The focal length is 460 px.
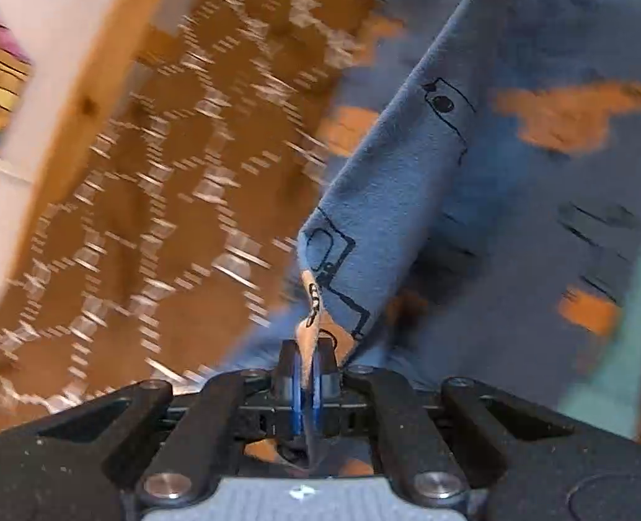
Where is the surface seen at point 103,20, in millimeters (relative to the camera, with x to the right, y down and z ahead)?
(-268, -295, 468)

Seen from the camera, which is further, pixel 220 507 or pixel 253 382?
pixel 253 382

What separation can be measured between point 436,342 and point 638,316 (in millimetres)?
100

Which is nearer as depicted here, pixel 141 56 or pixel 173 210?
pixel 173 210

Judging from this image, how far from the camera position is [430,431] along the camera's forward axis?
2.99 inches

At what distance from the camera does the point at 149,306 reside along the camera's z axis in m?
0.31

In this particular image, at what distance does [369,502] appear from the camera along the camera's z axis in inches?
2.22

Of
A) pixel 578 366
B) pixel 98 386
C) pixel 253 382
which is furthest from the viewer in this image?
pixel 98 386

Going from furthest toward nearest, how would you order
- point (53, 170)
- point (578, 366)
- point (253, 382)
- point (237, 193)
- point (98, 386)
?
1. point (53, 170)
2. point (237, 193)
3. point (98, 386)
4. point (578, 366)
5. point (253, 382)

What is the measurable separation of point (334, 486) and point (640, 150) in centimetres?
22.5

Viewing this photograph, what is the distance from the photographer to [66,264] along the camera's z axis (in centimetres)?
37.2

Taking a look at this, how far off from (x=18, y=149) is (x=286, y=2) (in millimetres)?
380

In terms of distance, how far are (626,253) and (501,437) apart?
0.544ft

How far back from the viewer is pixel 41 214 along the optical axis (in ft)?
1.49

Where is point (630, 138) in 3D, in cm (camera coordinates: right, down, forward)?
(16.3, -6.1, 19.5)

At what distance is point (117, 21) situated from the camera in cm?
47.5

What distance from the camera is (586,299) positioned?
0.625 ft

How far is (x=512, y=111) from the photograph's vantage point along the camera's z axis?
0.25m

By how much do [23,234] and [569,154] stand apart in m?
0.53

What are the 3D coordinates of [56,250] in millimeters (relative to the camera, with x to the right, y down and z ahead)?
(-249, -7, 385)

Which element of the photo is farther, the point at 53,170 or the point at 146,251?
the point at 53,170

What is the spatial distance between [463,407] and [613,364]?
13.4cm

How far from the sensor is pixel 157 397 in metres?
0.09
